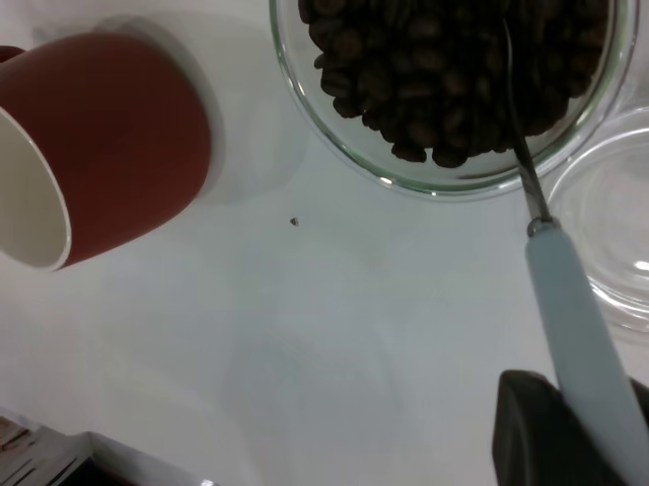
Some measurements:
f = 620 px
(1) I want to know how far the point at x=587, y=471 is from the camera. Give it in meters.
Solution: 0.086 m
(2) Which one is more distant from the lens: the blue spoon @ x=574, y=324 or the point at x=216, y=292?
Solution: the point at x=216, y=292
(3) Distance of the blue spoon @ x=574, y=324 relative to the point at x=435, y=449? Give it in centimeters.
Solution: 23.8 cm
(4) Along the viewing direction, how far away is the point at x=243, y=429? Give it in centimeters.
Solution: 41.5 cm
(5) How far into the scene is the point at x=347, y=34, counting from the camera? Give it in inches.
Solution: 6.3 in
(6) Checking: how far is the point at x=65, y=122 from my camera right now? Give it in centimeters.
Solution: 23.2 cm
